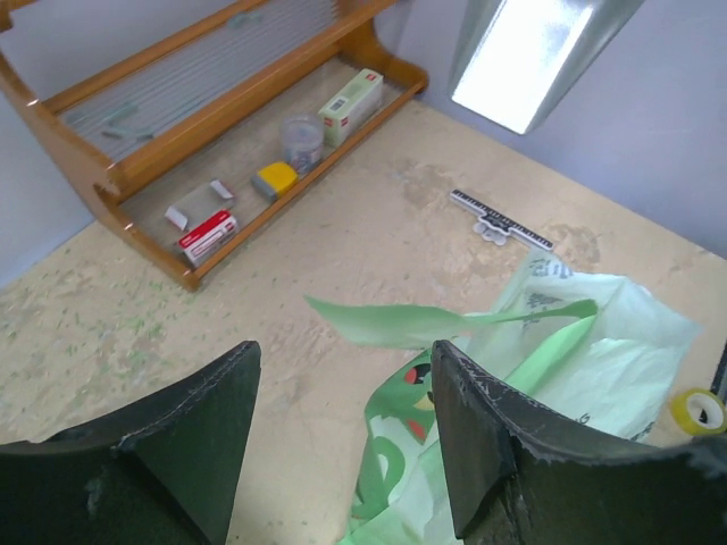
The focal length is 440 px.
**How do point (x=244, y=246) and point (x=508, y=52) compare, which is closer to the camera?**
point (x=508, y=52)

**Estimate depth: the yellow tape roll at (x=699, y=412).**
461 mm

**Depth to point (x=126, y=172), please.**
392 mm

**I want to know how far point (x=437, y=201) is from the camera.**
599 mm

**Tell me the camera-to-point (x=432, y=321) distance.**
254 mm

